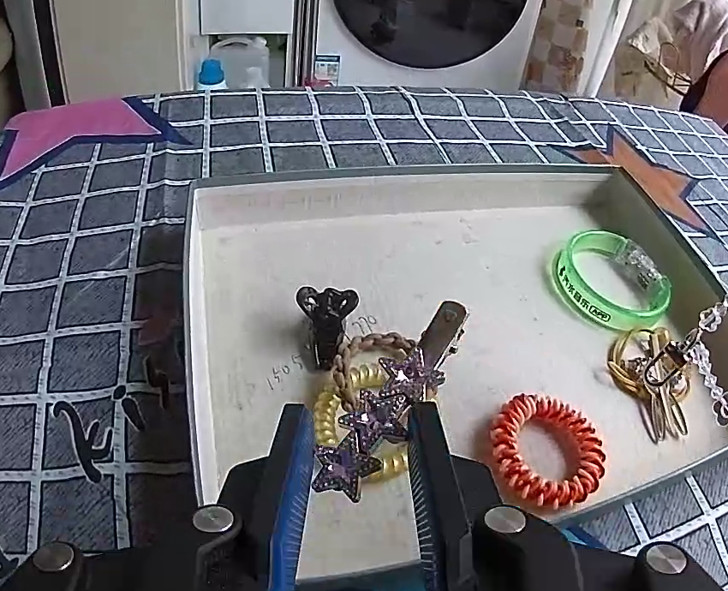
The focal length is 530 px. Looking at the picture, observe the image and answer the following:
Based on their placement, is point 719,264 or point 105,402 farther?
point 719,264

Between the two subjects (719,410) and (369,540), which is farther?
(719,410)

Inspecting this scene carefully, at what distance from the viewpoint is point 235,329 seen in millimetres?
250

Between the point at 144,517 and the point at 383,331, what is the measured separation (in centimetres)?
14.1

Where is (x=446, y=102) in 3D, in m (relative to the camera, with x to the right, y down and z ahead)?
(0.072, -0.167, 0.433)

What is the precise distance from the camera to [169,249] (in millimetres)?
285

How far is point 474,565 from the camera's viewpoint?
0.075 meters

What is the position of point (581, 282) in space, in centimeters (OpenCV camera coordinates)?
(12.1, -0.7, 27.7)

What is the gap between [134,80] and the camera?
91.7 centimetres

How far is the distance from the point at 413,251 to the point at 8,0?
996 mm

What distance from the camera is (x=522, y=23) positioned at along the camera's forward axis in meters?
1.198

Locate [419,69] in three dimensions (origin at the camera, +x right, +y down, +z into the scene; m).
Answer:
(0.142, -0.575, 1.260)

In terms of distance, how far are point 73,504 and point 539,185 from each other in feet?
1.056

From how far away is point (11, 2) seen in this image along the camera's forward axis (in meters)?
0.737

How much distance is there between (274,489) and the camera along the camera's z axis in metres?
0.090

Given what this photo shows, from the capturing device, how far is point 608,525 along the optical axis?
0.200 metres

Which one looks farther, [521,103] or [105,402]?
[521,103]

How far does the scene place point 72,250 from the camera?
0.910 ft

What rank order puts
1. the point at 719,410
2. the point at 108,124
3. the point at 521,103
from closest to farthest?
1. the point at 719,410
2. the point at 108,124
3. the point at 521,103

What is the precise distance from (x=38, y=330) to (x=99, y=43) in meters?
0.854

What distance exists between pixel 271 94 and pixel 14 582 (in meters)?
0.410

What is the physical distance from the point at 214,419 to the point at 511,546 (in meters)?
0.168

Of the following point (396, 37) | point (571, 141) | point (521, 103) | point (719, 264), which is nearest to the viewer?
point (719, 264)
